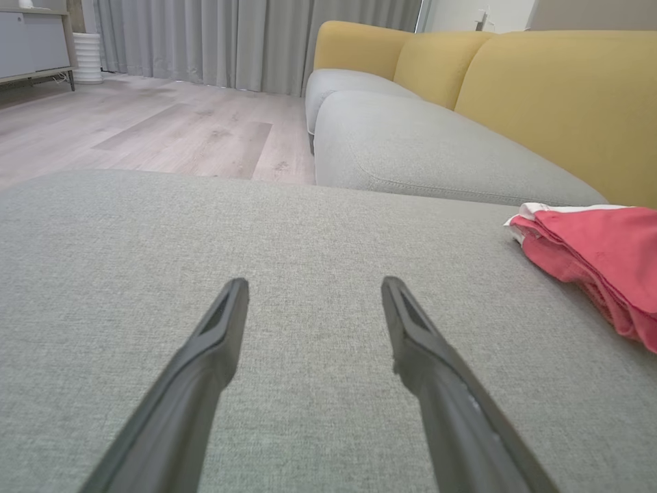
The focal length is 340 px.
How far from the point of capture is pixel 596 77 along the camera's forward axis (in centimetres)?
83.3

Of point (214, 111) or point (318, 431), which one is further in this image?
point (214, 111)

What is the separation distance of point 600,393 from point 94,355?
276 mm

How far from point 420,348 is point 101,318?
0.600 feet

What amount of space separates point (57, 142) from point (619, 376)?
1.921 meters

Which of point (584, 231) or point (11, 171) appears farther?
point (11, 171)

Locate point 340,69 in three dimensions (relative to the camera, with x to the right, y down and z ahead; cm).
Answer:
(8.8, -135.1, 260.3)

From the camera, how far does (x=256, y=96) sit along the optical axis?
10.144 feet

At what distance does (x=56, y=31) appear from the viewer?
6.786 ft

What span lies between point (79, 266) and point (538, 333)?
31.0 cm

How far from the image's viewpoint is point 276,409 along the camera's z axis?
0.153 m

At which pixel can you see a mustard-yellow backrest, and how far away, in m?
(600,103), 0.811 m

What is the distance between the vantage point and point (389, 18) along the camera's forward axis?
10.498 feet

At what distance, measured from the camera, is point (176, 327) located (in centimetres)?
18.3

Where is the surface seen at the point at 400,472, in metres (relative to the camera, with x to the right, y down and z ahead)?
(0.031, 0.097, 0.139)

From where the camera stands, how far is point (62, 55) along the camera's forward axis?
2.153 m

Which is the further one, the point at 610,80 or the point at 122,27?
the point at 122,27

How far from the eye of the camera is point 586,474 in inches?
5.88
